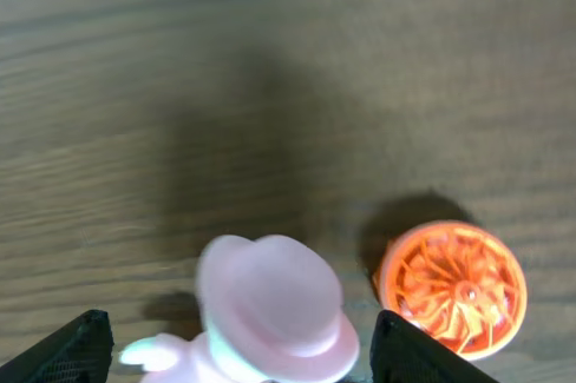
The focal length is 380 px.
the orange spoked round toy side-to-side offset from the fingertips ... 81 millimetres right
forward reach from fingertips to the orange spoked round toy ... 43 millimetres
